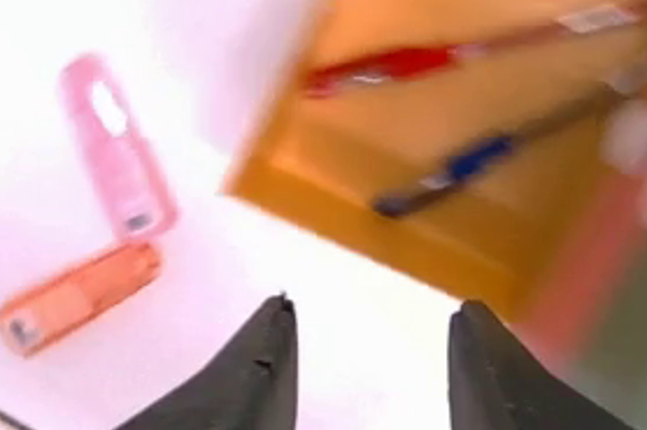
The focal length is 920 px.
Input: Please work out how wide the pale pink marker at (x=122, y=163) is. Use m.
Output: 0.028m.
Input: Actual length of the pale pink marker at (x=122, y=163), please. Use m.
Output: 0.086m.
